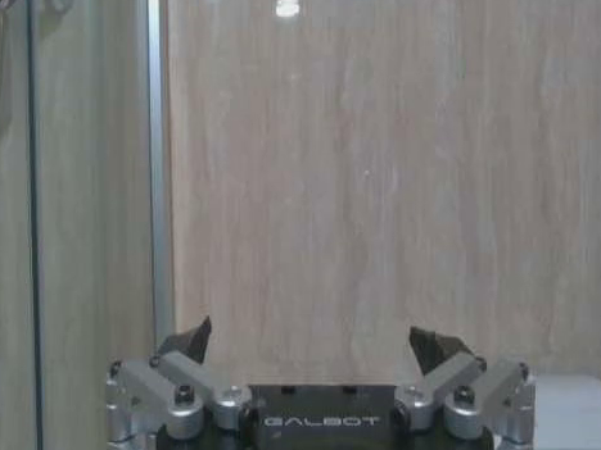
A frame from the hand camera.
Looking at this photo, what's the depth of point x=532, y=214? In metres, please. about 0.851 metres
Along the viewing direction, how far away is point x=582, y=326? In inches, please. about 33.6 inches
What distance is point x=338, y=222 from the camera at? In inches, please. about 33.7 inches
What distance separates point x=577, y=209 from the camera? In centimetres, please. about 84.9 centimetres
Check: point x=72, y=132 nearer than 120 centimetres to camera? yes
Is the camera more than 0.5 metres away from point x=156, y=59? yes
